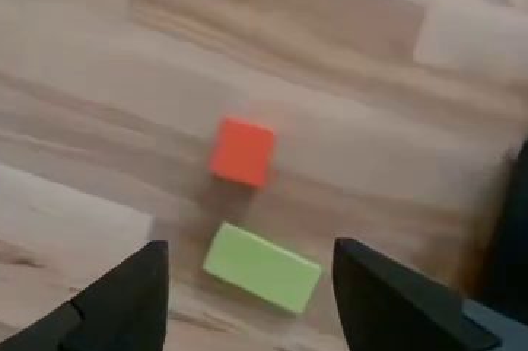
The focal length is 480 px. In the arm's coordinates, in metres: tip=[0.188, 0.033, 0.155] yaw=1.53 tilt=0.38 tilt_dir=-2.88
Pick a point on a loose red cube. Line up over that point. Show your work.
Loose red cube: pixel (244, 152)
Going straight down, the gripper lands at: (264, 209)
Gap right in the image ~ -0.010 m
Gap up in the image ~ 0.032 m
Image right, in the arm's axes = (cos(yaw), sin(yaw)) = (cos(1.53), sin(1.53)) = (0.041, 0.999)
Image up, in the arm's axes = (-sin(yaw), cos(yaw)) = (-0.999, 0.041)
Move = gap right * image right + gap up * image up = -0.010 * (0.041, 0.999) + 0.032 * (-0.999, 0.041) = (-0.032, -0.009) m
New position = tip + move = (0.188, 0.033) + (-0.032, -0.009) = (0.156, 0.024) m
Distance to move = sqrt((-0.032)**2 + (-0.009)**2) = 0.033 m
Lined up before moving (within 0.02 m)? 0.033 >= 0.02, so no
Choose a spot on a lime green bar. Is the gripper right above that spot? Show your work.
Lime green bar: pixel (263, 265)
Going straight down, the gripper lands at: (264, 209)
Gap right in the image ~ 0.000 m
Gap up in the image ~ -0.030 m
Image right, in the arm's axes = (cos(yaw), sin(yaw)) = (cos(1.53), sin(1.53)) = (0.041, 0.999)
Image up, in the arm's axes = (-sin(yaw), cos(yaw)) = (-0.999, 0.041)
Move = gap right * image right + gap up * image up = 0.000 * (0.041, 0.999) + (-0.030) * (-0.999, 0.041) = (0.030, -0.001) m
New position = tip + move = (0.188, 0.033) + (0.030, -0.001) = (0.218, 0.032) m
Distance to move = sqrt(0.030**2 + (-0.001)**2) = 0.030 m
Lined up (within 0.02 m)? 0.030 >= 0.02, so no
